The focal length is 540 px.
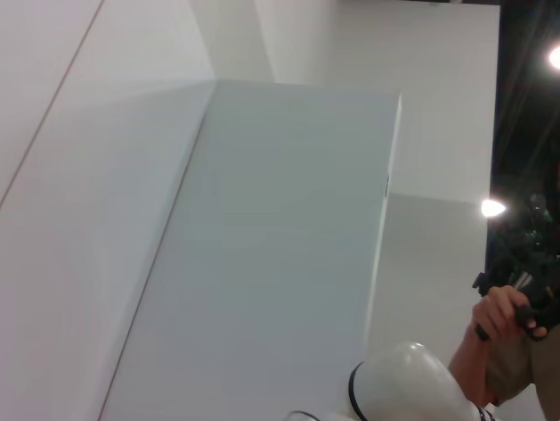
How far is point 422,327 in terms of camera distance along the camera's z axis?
185.7cm

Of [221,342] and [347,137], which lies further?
[347,137]

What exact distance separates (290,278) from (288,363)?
0.458ft

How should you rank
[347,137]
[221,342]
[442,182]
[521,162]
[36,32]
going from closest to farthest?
[36,32] → [221,342] → [347,137] → [442,182] → [521,162]

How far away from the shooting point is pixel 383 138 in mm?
1029

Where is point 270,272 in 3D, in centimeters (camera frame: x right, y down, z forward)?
(-1.7, 10.5, 91.7)

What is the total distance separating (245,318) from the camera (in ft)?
2.90

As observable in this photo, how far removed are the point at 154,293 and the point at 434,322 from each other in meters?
1.22

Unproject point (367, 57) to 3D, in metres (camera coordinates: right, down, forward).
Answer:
(0.381, -0.668, 2.391)

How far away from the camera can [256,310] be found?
0.89m

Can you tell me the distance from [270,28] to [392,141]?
0.66 metres

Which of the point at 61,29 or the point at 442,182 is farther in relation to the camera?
the point at 442,182

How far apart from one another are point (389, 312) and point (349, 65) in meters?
1.10

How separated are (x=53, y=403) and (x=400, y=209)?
1.56 meters

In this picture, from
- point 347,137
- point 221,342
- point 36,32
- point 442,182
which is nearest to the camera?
point 36,32

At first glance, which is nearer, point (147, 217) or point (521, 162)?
point (147, 217)

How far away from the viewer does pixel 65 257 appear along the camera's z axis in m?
0.71

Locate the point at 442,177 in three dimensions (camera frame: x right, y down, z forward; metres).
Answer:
(0.624, -0.128, 2.095)

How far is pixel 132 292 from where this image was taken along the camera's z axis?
2.914 ft

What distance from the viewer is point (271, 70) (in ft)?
5.17

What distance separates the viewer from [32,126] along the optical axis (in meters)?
0.63

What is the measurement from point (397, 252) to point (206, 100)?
3.672 ft

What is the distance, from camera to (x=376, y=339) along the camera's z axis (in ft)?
6.10
